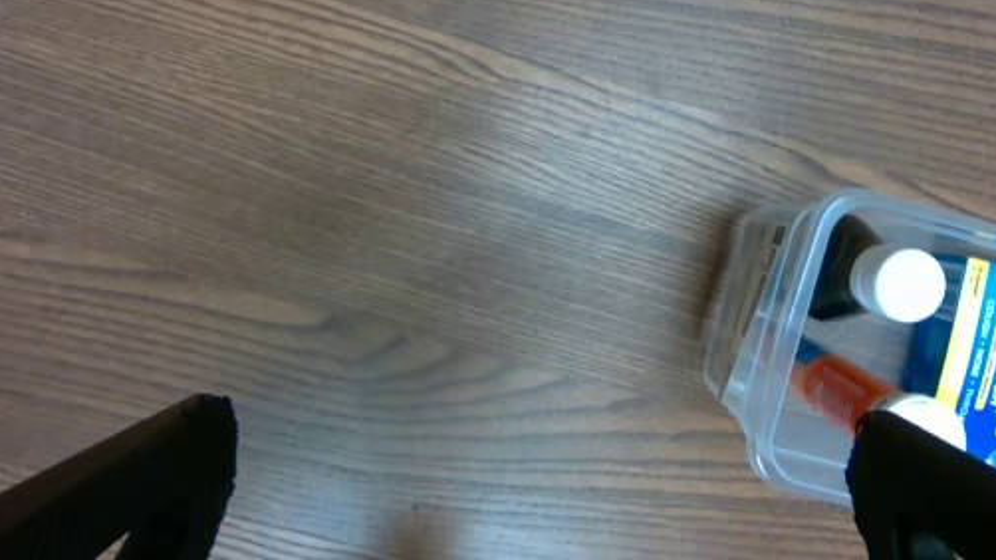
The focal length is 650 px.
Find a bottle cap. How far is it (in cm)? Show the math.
Position in the image: (897, 273)
Endpoints: (892, 320), (903, 250)
Span in the image = sqrt((903 - 892)**2 + (320 - 250)**2) = 71 px
True span ~ 2.9 cm
Distance = focal length * true span / span in the image = 650 * 2.9 / 71 = 26.5 cm
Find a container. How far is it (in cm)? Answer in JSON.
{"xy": [760, 322], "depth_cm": 28.2}
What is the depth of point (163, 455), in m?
0.078
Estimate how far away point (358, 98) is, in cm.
34.1
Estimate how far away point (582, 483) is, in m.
0.364
